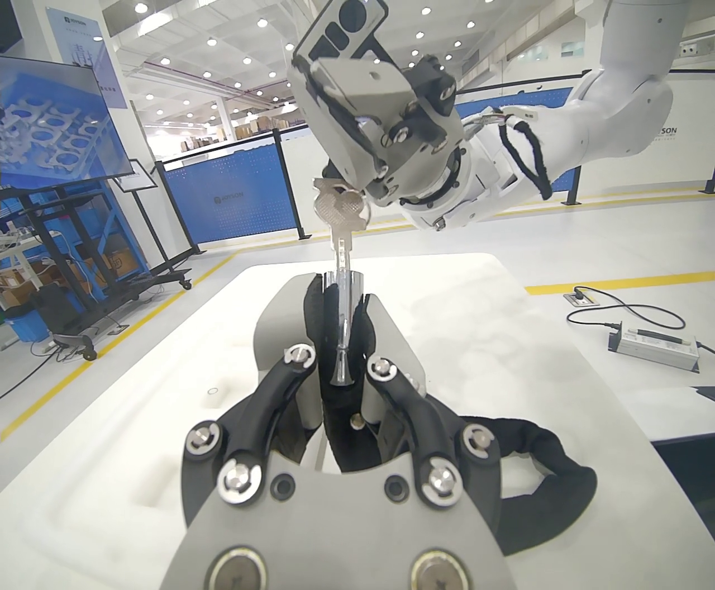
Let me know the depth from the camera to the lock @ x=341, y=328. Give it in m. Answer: approximately 0.110 m
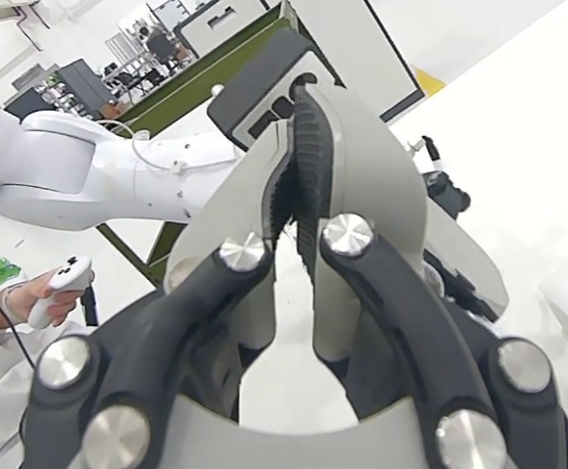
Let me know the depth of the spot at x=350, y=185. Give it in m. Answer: approximately 0.093 m
